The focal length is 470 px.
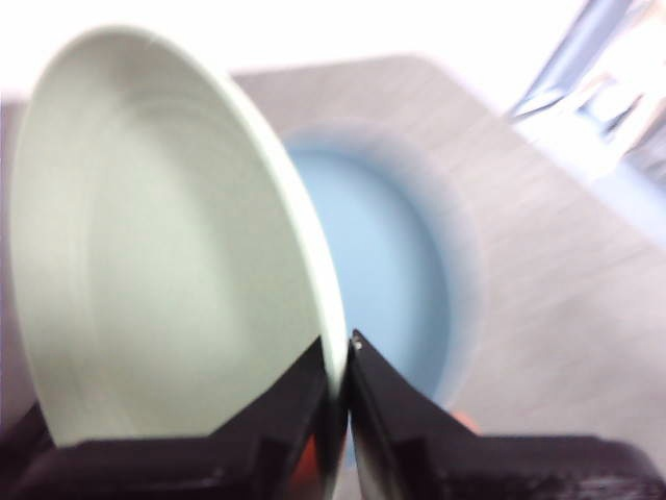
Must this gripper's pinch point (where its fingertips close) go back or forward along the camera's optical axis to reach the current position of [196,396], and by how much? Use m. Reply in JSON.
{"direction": "forward", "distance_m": 0.047}

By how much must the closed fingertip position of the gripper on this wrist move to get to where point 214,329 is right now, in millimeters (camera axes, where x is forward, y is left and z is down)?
(41, 46, 2)

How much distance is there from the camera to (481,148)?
68.2 cm

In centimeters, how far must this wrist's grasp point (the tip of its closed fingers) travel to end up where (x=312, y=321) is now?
1.3

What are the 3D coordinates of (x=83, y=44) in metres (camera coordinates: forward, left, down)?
(0.156, 0.085, -0.068)

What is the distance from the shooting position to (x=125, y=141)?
178 mm

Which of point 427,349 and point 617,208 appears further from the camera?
point 617,208

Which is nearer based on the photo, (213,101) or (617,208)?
(213,101)

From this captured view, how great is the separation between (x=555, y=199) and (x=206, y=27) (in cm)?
50.2

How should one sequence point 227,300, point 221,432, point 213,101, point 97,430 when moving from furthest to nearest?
1. point 97,430
2. point 227,300
3. point 213,101
4. point 221,432

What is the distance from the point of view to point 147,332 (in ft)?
0.629

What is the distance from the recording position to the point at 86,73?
0.165m

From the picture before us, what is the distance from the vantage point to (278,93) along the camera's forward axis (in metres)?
0.600

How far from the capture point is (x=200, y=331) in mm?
177

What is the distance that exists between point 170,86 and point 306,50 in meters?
0.571

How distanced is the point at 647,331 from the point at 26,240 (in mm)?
597

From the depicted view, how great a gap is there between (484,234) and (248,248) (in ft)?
1.460

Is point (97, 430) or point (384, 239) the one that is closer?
point (97, 430)

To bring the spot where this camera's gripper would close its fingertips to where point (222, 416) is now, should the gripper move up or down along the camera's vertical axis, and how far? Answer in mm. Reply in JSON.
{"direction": "down", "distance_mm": 34}

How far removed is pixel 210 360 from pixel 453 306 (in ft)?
0.447

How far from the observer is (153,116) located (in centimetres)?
16.5

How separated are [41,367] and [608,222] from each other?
0.687 m

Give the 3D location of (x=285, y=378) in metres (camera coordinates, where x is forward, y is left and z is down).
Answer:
(0.101, 0.012, 0.027)

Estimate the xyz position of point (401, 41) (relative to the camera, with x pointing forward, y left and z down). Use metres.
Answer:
(0.789, -0.100, -0.348)

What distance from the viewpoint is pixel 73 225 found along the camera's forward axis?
0.202 m

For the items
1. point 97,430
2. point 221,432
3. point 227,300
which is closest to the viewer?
point 221,432

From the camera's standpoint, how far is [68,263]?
0.677ft
